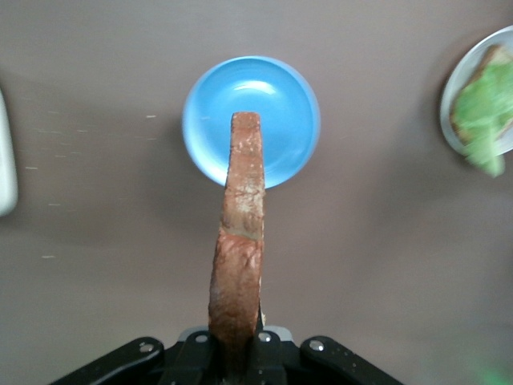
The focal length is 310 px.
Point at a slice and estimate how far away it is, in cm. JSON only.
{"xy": [240, 257], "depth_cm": 10.8}
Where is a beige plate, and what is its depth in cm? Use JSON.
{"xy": [450, 96], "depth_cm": 49.5}
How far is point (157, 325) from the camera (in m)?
0.608
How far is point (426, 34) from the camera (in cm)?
46.7
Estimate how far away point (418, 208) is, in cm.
58.3
